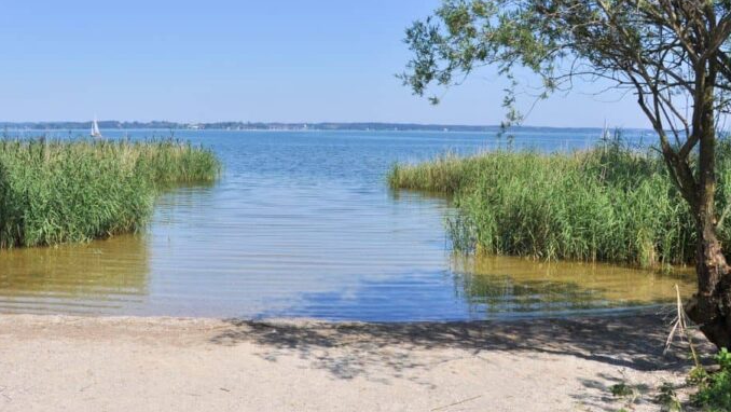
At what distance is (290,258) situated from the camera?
15885 millimetres

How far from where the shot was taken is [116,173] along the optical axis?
62.0 feet

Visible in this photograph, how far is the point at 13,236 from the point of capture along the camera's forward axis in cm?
1606

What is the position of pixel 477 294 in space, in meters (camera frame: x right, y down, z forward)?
(1.59, 1.28, 12.53)

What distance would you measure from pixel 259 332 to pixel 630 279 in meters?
7.16

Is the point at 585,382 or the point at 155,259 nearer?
the point at 585,382

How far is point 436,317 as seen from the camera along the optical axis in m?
10.9

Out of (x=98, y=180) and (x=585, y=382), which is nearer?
(x=585, y=382)

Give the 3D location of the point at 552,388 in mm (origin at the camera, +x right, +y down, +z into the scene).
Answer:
(1454, 1429, 6872)

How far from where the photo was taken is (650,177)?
16689 mm

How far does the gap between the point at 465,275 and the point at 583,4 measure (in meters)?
7.81

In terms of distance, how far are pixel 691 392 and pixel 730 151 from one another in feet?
36.6

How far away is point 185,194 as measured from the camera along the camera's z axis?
95.4 ft

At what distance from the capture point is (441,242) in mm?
18303

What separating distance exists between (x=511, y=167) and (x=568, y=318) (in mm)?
13961

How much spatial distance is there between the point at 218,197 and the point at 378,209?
19.5 ft

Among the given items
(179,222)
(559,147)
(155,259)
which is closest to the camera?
(155,259)

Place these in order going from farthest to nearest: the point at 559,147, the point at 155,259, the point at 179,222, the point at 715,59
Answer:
1. the point at 559,147
2. the point at 179,222
3. the point at 155,259
4. the point at 715,59

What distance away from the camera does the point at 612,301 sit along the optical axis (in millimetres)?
12086

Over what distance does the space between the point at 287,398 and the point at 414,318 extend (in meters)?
4.58

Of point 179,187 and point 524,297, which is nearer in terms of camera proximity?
point 524,297

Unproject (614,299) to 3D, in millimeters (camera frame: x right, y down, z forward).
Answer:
(3415, 1292, 12248)

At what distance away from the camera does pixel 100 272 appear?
45.9 feet
